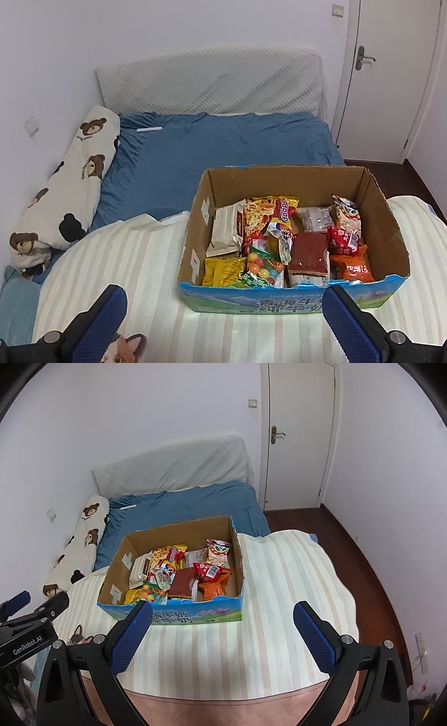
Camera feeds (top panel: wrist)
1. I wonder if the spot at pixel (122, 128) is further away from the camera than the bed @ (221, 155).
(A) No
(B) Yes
(B) Yes
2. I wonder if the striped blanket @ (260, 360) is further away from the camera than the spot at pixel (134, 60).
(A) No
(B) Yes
(A) No
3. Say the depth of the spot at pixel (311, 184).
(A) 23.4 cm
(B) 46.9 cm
(B) 46.9 cm
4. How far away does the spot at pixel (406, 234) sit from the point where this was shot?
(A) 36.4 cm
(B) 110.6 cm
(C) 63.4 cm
(A) 36.4 cm
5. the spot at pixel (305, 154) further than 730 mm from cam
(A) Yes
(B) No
(A) Yes
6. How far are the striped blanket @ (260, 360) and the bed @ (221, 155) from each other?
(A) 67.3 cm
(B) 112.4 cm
(B) 112.4 cm
